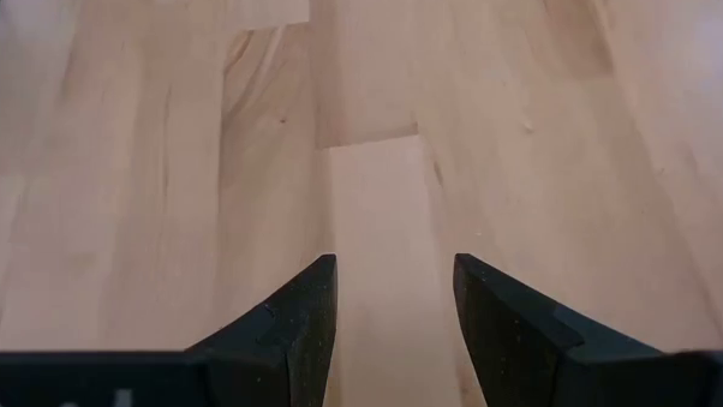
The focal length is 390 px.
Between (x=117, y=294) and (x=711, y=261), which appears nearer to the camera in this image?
(x=711, y=261)

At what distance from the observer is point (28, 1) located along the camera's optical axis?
239 millimetres

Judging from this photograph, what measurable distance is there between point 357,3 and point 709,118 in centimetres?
17.2

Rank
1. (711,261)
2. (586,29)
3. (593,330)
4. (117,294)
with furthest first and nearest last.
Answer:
(586,29), (117,294), (711,261), (593,330)

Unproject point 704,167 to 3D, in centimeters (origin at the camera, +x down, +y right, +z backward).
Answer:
(-1.5, 13.8, -15.4)

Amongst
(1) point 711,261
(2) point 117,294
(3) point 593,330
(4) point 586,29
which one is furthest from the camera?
(4) point 586,29

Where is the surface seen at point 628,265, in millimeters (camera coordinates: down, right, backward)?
(23, 100, -144)

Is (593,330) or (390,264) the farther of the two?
(390,264)

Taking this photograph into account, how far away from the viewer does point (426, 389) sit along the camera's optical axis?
0.136m

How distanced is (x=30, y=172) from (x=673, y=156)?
292mm

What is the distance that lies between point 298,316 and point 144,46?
0.211 m

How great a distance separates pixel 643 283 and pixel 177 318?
0.178 metres

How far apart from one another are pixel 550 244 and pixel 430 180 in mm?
53

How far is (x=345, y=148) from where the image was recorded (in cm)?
17.6

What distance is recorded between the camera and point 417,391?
0.446 feet

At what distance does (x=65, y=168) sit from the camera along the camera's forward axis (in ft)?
0.619

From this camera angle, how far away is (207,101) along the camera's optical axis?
0.194 m

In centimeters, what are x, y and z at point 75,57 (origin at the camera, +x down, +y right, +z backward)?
(-8.2, -16.1, -21.7)

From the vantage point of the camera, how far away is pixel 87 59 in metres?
0.215

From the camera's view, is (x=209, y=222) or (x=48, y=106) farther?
(x=48, y=106)

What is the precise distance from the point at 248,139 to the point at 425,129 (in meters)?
0.083

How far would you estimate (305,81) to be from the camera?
193mm

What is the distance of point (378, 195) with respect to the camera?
0.166m
